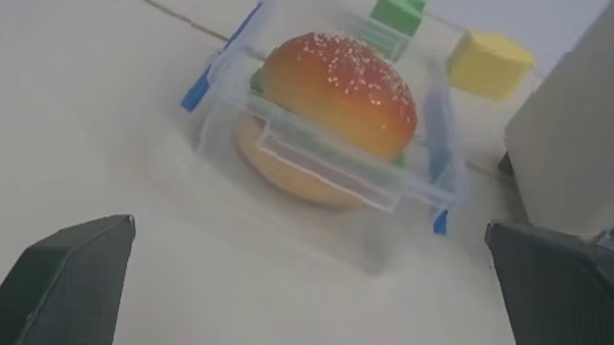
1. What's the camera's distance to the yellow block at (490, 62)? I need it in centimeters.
I'd say 49.3 cm.
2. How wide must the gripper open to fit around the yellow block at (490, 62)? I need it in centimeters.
Looks like 7.4 cm.
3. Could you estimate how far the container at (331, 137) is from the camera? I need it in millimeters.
The depth is 263 mm.
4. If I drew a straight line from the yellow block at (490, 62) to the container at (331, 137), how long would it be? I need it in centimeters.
Estimated: 30.5 cm.
